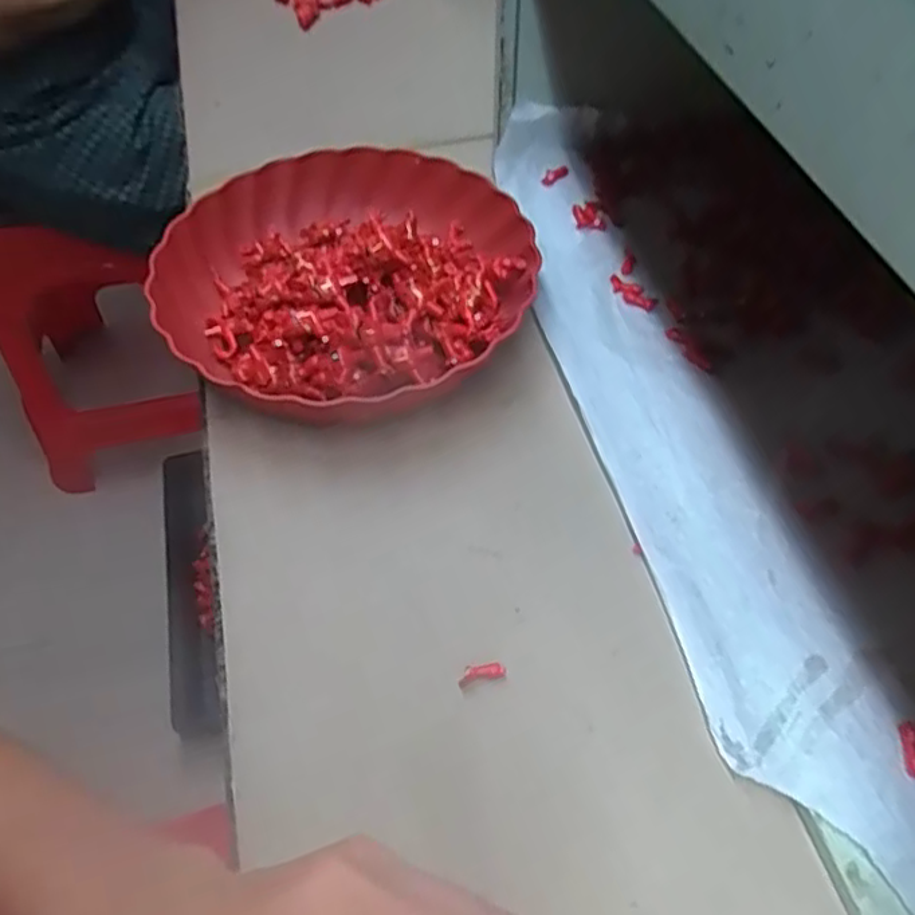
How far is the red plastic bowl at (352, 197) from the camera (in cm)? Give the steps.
Edge pixels: (144, 283), (537, 283)
Real size ≈ 25.8 cm
Size in the image = 537 − 144 = 393 px
Focal length ≈ 790 px
Distance from the camera = focal length × real size / size in the image = 790 × 25.8 / 393 = 51.9 cm
